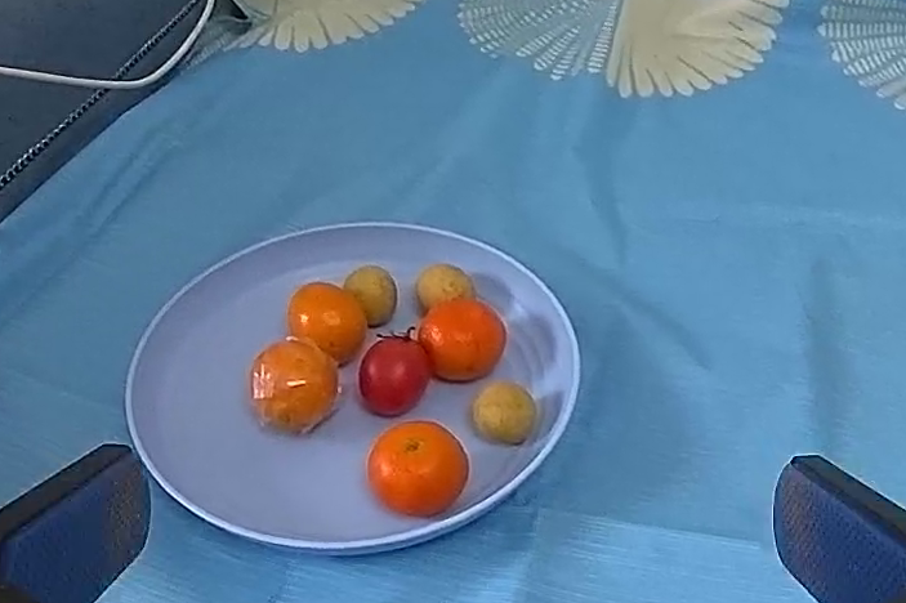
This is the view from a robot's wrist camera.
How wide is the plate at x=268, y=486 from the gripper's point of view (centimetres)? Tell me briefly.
Side to side, the width of the plate at x=268, y=486 is about 19.3 centimeters.
